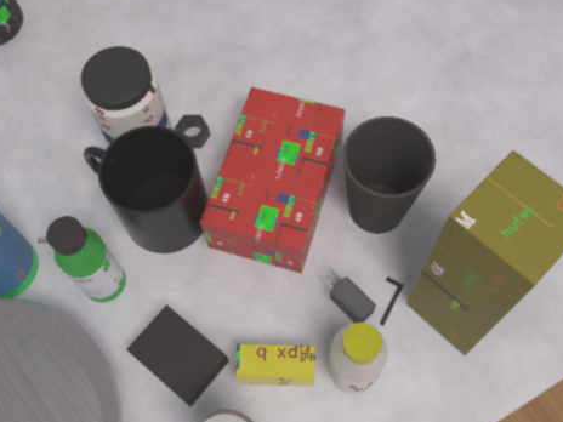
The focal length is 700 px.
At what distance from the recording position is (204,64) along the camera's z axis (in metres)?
0.782

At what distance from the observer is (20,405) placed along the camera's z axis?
634 mm

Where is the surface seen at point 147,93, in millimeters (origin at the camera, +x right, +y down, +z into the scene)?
(-121, -106, 626)

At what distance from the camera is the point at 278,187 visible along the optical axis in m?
0.645

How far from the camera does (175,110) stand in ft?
2.491

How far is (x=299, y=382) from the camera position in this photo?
0.621 metres

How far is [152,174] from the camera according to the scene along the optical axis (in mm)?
715

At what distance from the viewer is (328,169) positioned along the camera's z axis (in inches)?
26.19

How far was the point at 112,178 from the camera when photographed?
0.654 metres

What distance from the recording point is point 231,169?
25.75 inches
